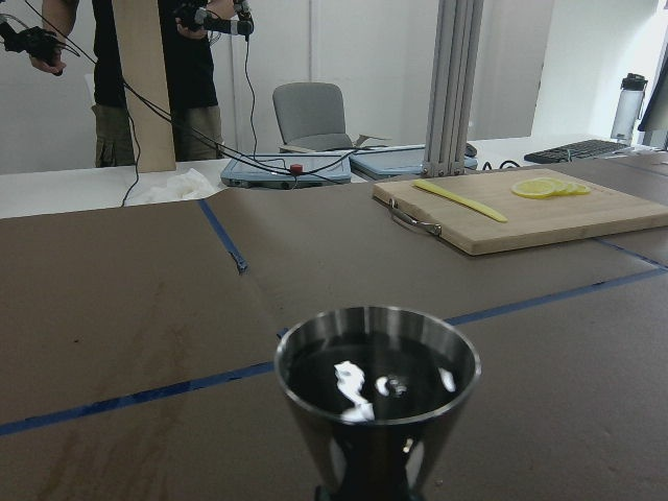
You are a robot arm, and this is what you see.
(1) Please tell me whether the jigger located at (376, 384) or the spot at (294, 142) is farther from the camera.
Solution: The spot at (294, 142)
